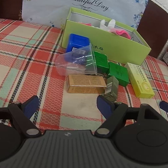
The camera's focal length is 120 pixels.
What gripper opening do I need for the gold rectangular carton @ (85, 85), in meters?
Approximately 0.038 meters.

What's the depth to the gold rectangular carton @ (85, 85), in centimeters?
Approximately 23.4 centimeters.

